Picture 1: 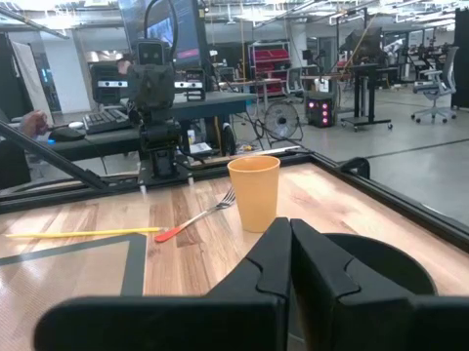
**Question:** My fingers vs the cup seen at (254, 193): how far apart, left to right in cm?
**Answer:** Left: 2.0 cm.

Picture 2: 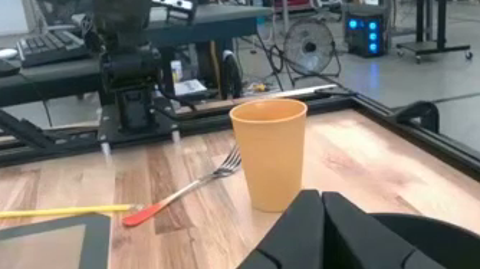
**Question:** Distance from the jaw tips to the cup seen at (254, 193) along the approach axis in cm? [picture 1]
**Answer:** About 34.2 cm.

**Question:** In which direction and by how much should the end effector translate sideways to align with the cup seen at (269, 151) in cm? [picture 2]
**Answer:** Left: 2.0 cm.

